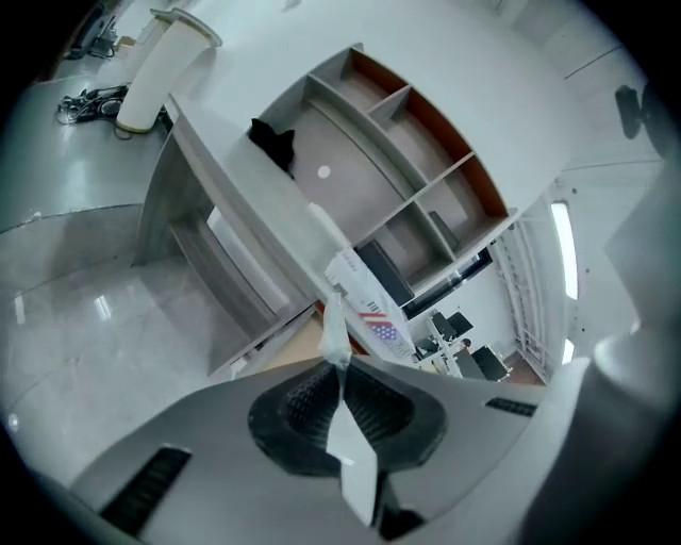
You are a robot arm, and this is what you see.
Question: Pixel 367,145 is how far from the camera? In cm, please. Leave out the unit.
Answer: 50.4

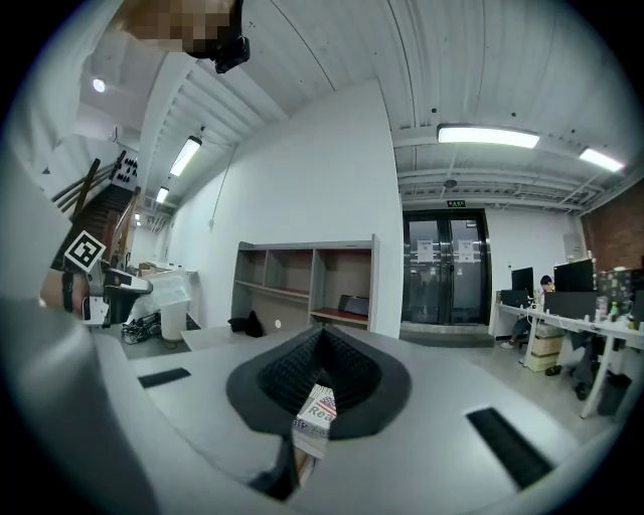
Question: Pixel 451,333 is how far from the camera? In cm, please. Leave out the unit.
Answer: 221.0

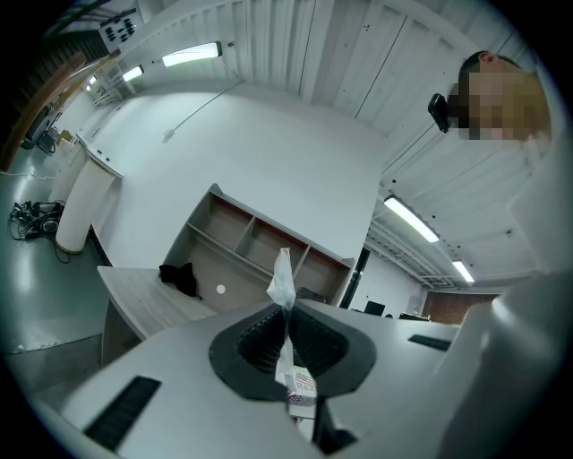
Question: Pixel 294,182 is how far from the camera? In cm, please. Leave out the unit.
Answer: 88.0

